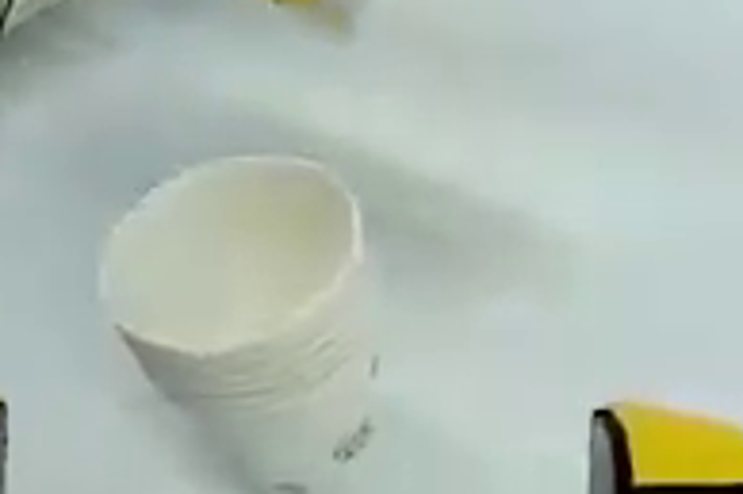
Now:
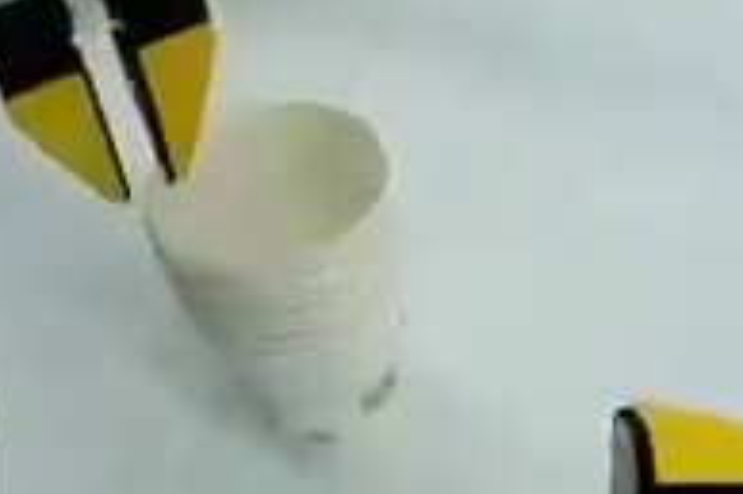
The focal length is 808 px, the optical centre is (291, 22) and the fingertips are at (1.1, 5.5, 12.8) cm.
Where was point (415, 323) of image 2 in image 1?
[392, 359]
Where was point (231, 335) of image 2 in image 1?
[195, 395]
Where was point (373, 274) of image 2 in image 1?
[334, 323]
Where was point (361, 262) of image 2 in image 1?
[319, 312]
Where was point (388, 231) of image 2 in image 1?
[355, 290]
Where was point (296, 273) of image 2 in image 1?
[259, 338]
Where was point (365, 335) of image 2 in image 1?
[335, 389]
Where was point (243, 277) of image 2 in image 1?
[201, 346]
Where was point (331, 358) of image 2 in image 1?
[300, 411]
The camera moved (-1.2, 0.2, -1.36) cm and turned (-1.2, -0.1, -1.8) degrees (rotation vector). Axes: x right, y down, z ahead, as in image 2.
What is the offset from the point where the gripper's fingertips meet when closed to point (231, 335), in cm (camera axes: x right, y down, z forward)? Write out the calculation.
Match in image 1: (195, 395)
Lens distortion: too large to triangulate
Estimated depth ≈ 21.6 cm
Right of the camera ≈ -1.7 cm
Down from the camera ≈ 8.8 cm
From the fingertips = (right, down, depth) - fingertips = (-1.7, 8.8, 21.6) - (1.1, 5.5, 12.8) = (-2.8, 3.3, 8.8) cm
Between the fingers? no
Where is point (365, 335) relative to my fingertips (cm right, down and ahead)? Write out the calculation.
Match in image 1: (335, 389)
Lens distortion: noticeable, but triangulation still works here
Without the rotation = (335, 389) rotated by (1.2, 0.1, 1.8) degrees = (325, 370)
Parallax in x = 325 - 365 = -40 px
Pixels from centre = 325 - 291 = 34 px
Depth = (focal length · move right - pixels from centre · move ahead) / parallax = (808 · (-1.2) - 34 · (-1.36)) / (-40) = (-969.6 - (-46.24)) / (-40) = -923.36 / (-40) = 23.1 cm
Right of the camera ≈ 2.3 cm
Down from the camera ≈ 9.5 cm
From the fingertips = (right, down, depth) - fingertips = (2.3, 9.5, 23.1) - (1.1, 5.5, 12.8) = (1.2, 4.0, 10.3) cm
Between the fingers? no
